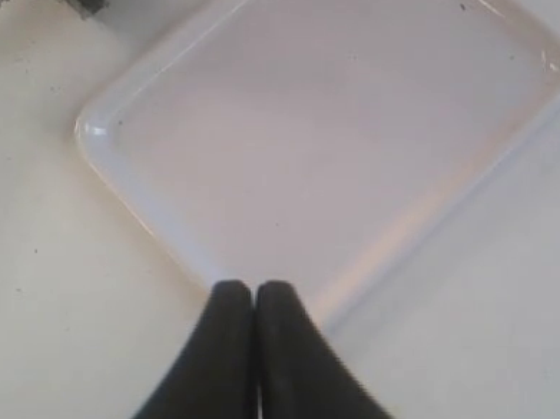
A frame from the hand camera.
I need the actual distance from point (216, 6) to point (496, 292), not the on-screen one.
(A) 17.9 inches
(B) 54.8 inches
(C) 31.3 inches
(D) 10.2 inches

(D)

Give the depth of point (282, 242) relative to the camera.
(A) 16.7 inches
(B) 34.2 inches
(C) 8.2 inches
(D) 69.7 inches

(A)

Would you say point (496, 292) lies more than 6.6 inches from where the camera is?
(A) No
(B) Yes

(B)

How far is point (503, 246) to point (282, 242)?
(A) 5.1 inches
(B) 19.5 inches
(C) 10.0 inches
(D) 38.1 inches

(A)

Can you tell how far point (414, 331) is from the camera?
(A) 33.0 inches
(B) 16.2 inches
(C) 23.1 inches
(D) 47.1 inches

(B)

